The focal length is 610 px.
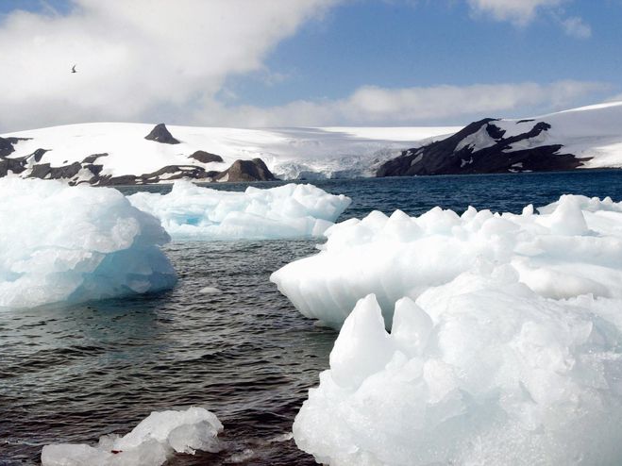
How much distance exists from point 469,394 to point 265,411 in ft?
8.43

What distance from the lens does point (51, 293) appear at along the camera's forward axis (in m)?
12.1

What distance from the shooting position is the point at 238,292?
42.0 ft

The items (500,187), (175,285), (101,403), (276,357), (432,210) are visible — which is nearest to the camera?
(101,403)

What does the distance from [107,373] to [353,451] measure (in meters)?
4.47

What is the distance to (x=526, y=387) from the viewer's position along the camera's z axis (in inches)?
160

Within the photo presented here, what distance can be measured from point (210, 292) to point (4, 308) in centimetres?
391

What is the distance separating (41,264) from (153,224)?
2.55 metres

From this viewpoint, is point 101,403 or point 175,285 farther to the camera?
point 175,285

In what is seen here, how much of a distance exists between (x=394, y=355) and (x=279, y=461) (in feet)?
4.49

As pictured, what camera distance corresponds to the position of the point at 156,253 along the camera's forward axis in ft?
46.9

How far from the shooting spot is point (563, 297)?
7053mm

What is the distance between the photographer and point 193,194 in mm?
28753

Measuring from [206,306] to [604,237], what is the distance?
6961mm

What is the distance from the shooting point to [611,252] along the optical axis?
7.92 metres

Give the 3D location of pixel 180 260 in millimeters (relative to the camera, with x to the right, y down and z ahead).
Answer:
(-3863, 827, 18233)

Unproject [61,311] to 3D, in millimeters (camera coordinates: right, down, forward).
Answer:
(-4641, 1469, 11476)

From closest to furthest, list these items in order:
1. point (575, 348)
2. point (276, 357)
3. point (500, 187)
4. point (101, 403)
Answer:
point (575, 348), point (101, 403), point (276, 357), point (500, 187)

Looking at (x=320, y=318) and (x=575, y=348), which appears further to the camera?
(x=320, y=318)

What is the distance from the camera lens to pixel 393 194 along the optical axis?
58788 millimetres

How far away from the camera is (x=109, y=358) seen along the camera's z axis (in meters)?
8.34

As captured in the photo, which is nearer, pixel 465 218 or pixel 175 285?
pixel 465 218

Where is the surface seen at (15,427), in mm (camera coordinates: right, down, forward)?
(-2866, 1891, 5983)
